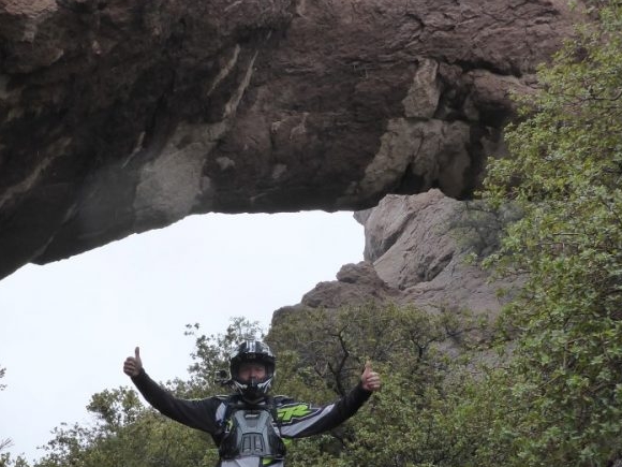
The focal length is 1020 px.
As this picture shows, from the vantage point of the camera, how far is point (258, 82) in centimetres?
1507

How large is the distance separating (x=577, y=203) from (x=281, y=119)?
24.8 feet

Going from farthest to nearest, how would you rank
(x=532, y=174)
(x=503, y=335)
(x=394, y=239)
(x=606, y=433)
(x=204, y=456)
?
(x=394, y=239), (x=204, y=456), (x=532, y=174), (x=503, y=335), (x=606, y=433)

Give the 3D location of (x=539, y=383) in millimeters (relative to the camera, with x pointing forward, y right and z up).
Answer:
(7678, 1710, -1127)

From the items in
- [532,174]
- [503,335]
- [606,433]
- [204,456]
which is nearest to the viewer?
[606,433]

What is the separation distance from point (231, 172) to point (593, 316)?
863 centimetres

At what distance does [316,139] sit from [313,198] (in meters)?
1.17

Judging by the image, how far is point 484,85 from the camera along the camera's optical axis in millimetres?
15736

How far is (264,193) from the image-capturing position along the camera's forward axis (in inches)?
629

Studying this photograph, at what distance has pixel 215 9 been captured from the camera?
1367 cm

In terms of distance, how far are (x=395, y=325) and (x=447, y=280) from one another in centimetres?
1122

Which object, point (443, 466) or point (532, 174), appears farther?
point (443, 466)

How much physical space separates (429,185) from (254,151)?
3073 mm

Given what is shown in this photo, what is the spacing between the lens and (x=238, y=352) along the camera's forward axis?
645cm

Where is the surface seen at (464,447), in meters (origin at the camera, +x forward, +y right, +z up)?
(14.44, 2.19, -3.03)

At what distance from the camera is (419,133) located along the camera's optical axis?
627 inches

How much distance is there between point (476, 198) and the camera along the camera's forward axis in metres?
16.0

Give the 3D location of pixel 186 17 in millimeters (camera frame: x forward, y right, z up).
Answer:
(13471, -1633, 2788)

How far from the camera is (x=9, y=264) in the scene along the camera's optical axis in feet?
48.5

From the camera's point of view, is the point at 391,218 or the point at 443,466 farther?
the point at 391,218

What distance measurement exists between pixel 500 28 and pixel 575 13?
1.08 metres

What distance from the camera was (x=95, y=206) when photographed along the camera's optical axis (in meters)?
14.8

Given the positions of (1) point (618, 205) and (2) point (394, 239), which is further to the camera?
(2) point (394, 239)
